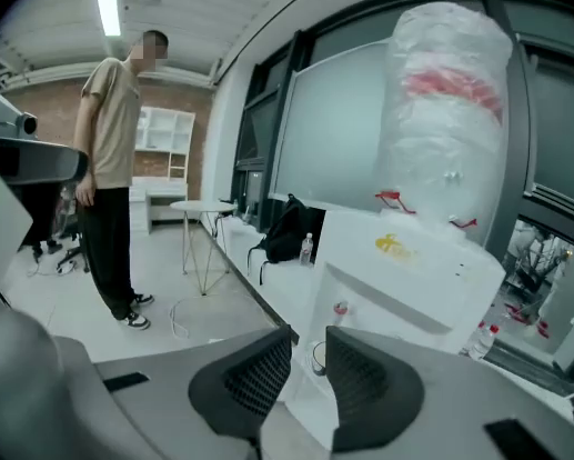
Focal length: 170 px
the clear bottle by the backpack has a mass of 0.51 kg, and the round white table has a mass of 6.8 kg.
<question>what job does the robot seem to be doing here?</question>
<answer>it looks like it's reaching toward the water dispenser, maybe to get some water.</answer>
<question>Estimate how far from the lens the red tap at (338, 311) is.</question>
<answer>0.30 metres</answer>
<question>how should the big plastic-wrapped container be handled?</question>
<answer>steady it, don't knock it over</answer>
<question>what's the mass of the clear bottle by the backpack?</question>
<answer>the clear bottle by the backpack has a mass of 0.51 kg.</answer>
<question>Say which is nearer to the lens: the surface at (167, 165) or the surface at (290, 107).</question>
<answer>the surface at (290, 107)</answer>
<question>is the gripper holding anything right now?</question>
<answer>nothing that i can see</answer>
